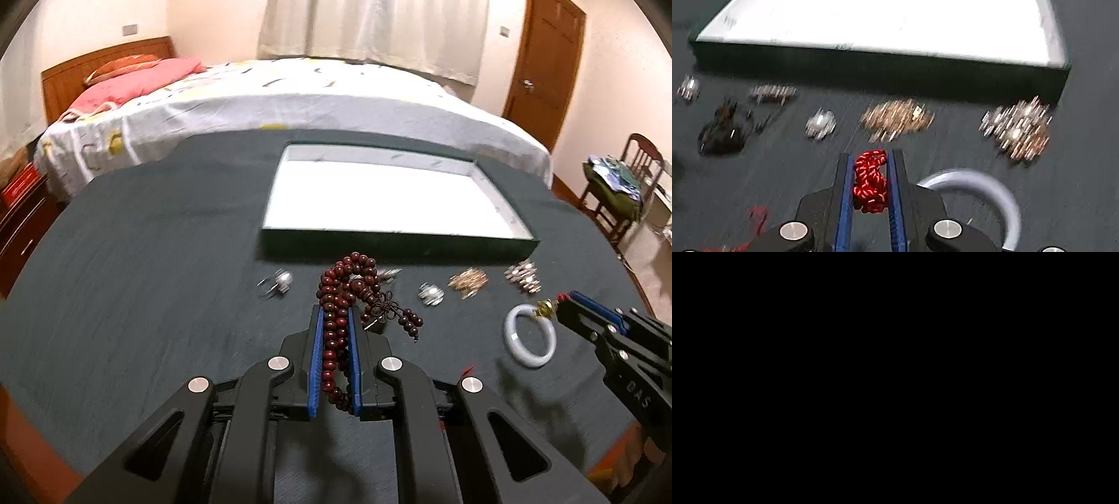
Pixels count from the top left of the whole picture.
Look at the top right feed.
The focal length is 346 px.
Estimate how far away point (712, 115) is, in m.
0.263
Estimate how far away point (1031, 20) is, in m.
0.307
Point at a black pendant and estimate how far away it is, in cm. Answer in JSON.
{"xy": [723, 135], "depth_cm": 23.0}
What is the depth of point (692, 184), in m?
0.214
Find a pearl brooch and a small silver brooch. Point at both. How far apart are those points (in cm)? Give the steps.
Pearl brooch: pixel (1019, 129), depth ~ 20.4 cm
Small silver brooch: pixel (821, 125), depth ~ 23.7 cm
Offset across the image ~ 12.8 cm
Depth offset = 23.7 - 20.4 = 3.3 cm
Distance = sqrt(offset across the image**2 + depth offset**2) = sqrt(12.8**2 + 3.3**2) = 13.2 cm
